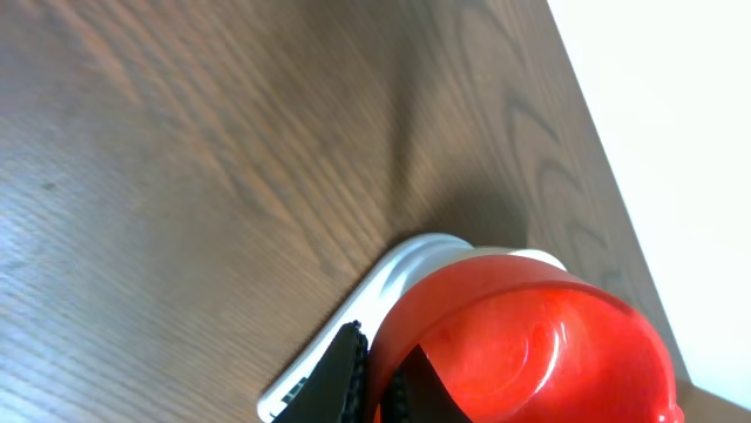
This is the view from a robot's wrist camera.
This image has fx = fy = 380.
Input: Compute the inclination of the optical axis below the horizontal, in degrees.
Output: 57
